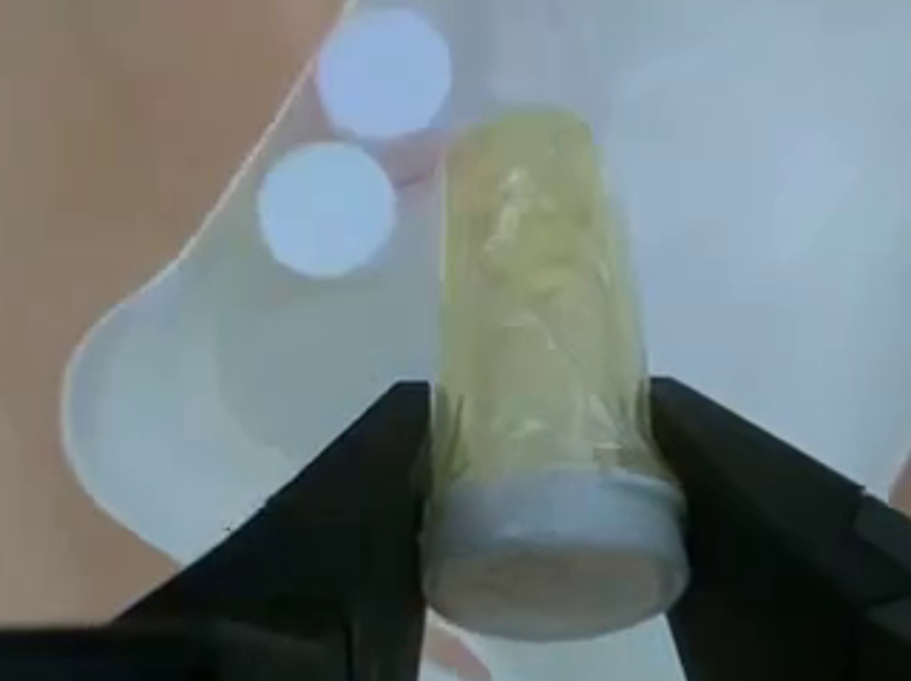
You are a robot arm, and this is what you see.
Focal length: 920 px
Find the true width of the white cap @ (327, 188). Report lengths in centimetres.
2.5

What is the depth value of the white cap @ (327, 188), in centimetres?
17.7

